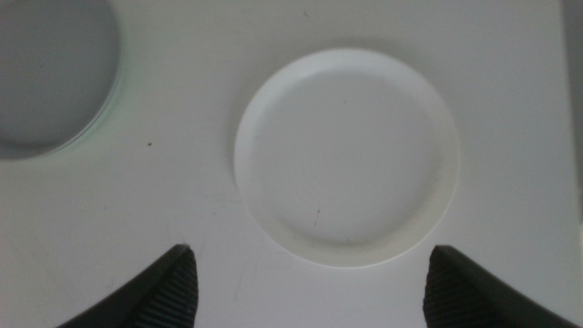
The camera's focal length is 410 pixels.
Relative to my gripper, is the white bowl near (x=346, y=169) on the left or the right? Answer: right
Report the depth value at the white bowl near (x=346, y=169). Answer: 35.2 cm
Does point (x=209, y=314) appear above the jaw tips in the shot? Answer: no
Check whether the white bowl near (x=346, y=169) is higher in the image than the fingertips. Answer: yes
